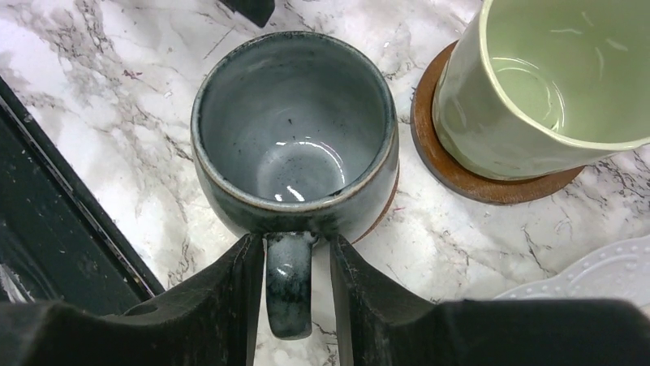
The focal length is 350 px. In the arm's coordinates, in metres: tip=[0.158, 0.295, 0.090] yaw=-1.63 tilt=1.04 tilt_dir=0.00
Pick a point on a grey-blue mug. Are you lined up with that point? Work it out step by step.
Grey-blue mug: at (294, 137)
Spot straight below the gripper: (295, 241)
Gap right in the picture ≈ -0.004 m
Gap up in the picture ≈ 0.055 m
Picture right, in the arm's axes = (cos(yaw), sin(yaw)) = (cos(-1.63), sin(-1.63)) = (-0.059, -0.998)
Picture up, in the arm's axes = (-sin(yaw), cos(yaw)) = (0.998, -0.059)
Move = gap right × picture right + gap up × picture up = -0.004 × (-0.059, -0.998) + 0.055 × (0.998, -0.059) = (0.055, 0.001) m
Goal = tip + move = (0.158, 0.295) + (0.055, 0.001) = (0.213, 0.296) m
Length of the move = √(0.055² + 0.001²) = 0.055 m
Lined up (within 0.02 m)? 0.055 ≥ 0.02, so no
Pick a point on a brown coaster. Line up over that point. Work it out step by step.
Brown coaster: at (484, 190)
Spot straight below the gripper: (295, 241)
Gap right in the picture ≈ 0.104 m
Gap up in the picture ≈ 0.032 m
Picture right, in the arm's axes = (cos(yaw), sin(yaw)) = (cos(-1.63), sin(-1.63)) = (-0.059, -0.998)
Picture up, in the arm's axes = (-sin(yaw), cos(yaw)) = (0.998, -0.059)
Move = gap right × picture right + gap up × picture up = 0.104 × (-0.059, -0.998) + 0.032 × (0.998, -0.059) = (0.026, -0.106) m
Goal = tip + move = (0.158, 0.295) + (0.026, -0.106) = (0.184, 0.189) m
Length of the move = √(0.026² + (-0.106)²) = 0.109 m
Already lined up (within 0.02 m)? 0.109 ≥ 0.02, so no
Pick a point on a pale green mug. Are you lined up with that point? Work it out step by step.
Pale green mug: at (541, 99)
Spot straight below the gripper: (295, 241)
Gap right in the picture ≈ 0.141 m
Gap up in the picture ≈ 0.087 m
Picture right, in the arm's axes = (cos(yaw), sin(yaw)) = (cos(-1.63), sin(-1.63)) = (-0.059, -0.998)
Picture up, in the arm's axes = (-sin(yaw), cos(yaw)) = (0.998, -0.059)
Move = gap right × picture right + gap up × picture up = 0.141 × (-0.059, -0.998) + 0.087 × (0.998, -0.059) = (0.079, -0.146) m
Goal = tip + move = (0.158, 0.295) + (0.079, -0.146) = (0.237, 0.149) m
Length of the move = √(0.079² + (-0.146)²) = 0.166 m
Lined up (within 0.02 m)? 0.166 ≥ 0.02, so no
